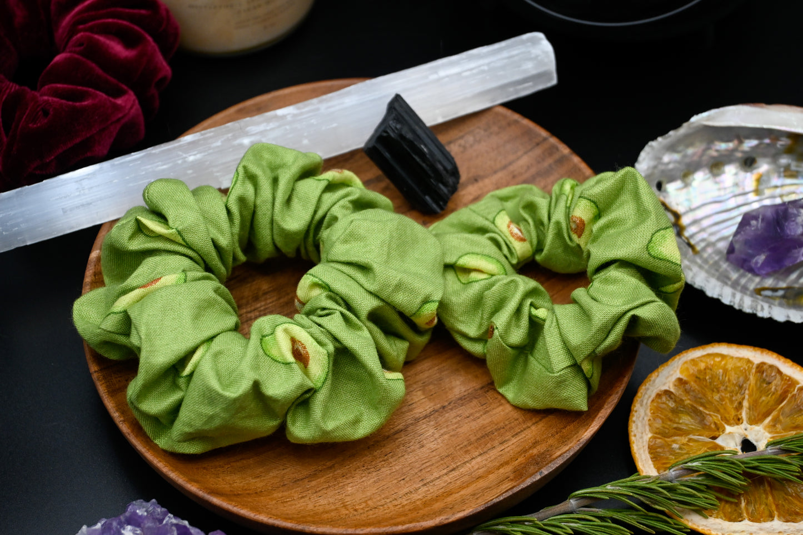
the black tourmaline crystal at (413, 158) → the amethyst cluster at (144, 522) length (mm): 148
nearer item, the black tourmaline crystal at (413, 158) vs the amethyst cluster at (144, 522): amethyst cluster
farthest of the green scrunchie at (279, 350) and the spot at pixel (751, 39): spot at pixel (751, 39)
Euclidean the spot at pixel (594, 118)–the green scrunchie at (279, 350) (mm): 177
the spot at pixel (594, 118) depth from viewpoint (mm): 505
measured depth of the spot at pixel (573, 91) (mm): 515
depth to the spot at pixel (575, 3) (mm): 466
